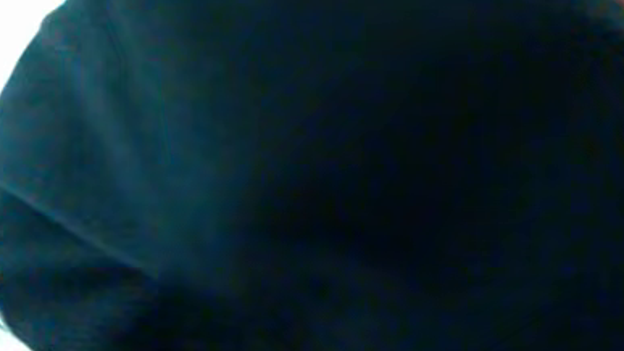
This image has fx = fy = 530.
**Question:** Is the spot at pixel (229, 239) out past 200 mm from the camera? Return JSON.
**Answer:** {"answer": false}

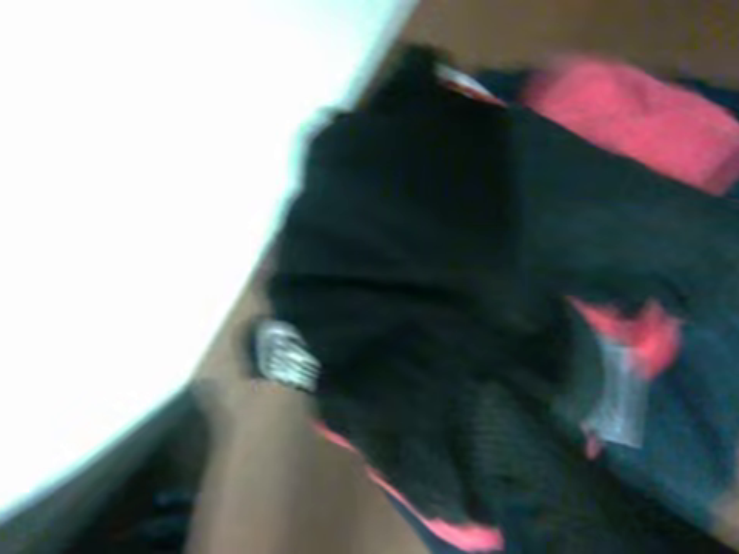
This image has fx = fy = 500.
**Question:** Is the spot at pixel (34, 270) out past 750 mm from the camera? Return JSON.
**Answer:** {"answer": false}

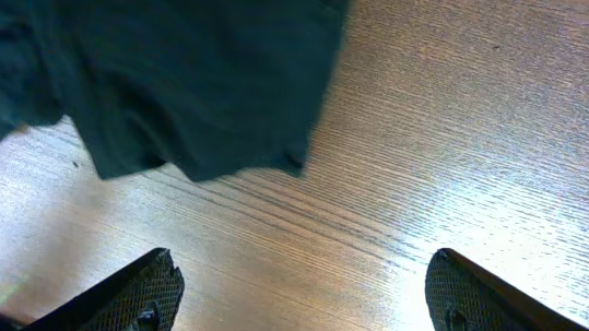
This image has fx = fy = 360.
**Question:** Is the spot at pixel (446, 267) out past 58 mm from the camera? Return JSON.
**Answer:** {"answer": true}

